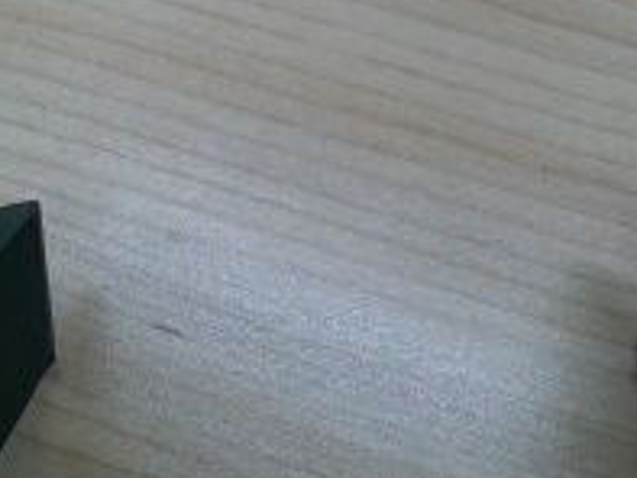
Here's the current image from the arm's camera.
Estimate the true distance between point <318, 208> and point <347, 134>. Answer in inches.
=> 0.6 in
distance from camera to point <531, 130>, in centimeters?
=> 12.0 cm
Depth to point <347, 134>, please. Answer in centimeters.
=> 12.0 cm
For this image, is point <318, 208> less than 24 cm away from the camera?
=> yes
